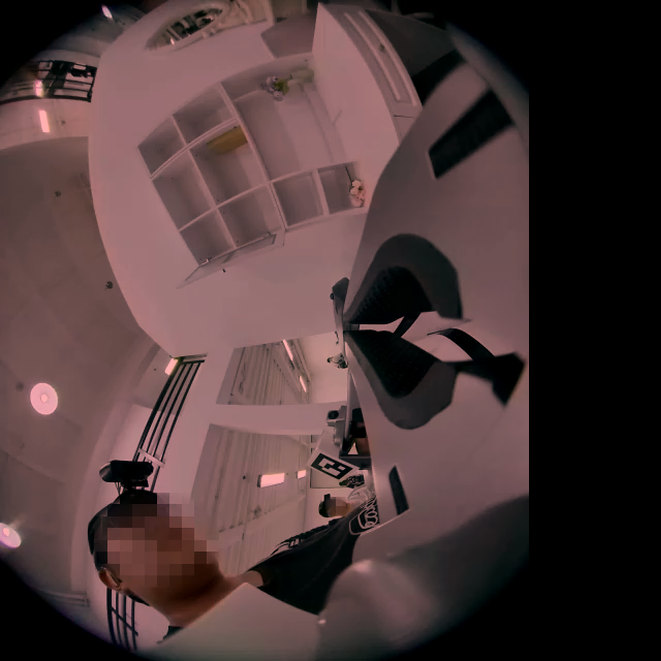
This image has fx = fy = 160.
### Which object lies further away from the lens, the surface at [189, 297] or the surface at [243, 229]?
The surface at [189, 297]

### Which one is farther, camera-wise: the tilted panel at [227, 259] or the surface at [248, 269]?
The surface at [248, 269]

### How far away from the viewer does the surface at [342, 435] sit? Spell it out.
Seven inches

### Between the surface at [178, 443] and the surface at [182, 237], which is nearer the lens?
The surface at [182, 237]

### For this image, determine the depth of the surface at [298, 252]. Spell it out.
Forty-five inches

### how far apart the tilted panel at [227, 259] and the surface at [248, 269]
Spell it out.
Twenty-one inches

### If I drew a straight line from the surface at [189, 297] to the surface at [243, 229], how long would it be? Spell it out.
Thirty-eight inches

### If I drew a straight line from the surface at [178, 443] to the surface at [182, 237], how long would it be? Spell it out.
Seventy-five inches

